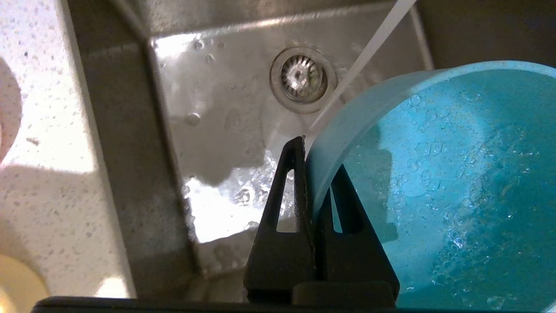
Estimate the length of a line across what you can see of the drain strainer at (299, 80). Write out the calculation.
Actual span ≈ 11.1 cm
Opposite edges: (283, 105), (318, 52)
Span in the image = sqrt((318 - 283)^2 + (105 - 52)^2) = 64 px
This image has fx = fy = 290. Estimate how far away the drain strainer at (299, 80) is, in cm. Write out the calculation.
Depth = focal length * actual span / span in the image = 290 * 11.1 / 64 = 50.3 cm
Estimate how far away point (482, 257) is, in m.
0.154
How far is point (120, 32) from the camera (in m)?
0.346
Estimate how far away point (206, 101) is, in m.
0.440
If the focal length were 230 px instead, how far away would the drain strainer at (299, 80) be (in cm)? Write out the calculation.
Depth = focal length * actual span / span in the image = 230 * 11.1 / 64 = 39.9 cm
